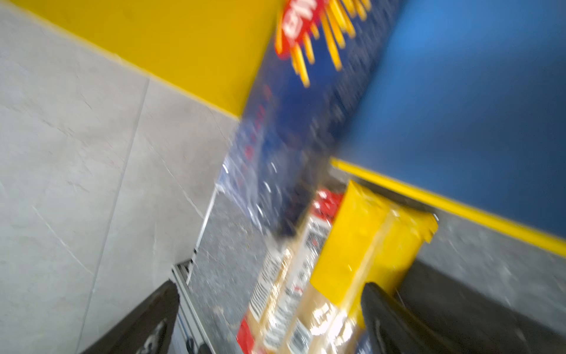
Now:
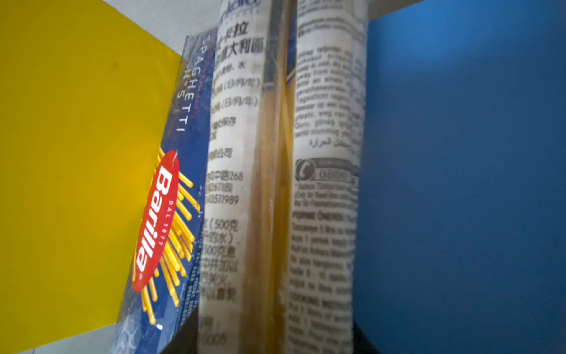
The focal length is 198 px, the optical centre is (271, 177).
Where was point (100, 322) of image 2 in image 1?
[230, 101]
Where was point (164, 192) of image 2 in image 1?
out of view
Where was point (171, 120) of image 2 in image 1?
out of view
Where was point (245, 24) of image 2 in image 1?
out of view
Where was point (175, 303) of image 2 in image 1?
[339, 61]
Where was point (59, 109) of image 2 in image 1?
out of view
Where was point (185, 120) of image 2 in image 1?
out of view
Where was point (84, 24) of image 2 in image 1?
out of view
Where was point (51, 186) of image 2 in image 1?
out of view
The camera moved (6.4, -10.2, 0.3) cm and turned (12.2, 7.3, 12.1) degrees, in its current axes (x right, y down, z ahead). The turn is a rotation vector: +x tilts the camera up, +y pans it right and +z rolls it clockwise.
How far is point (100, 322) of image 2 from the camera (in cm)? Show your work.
Same point in image 1: (230, 101)
Lens distortion: small, but non-square pixels can throw off triangulation
Estimated depth ≈ 13.2 cm
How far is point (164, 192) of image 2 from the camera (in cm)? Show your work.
Same point in image 1: out of view, so can't triangulate
Estimated depth ≈ 12.7 cm
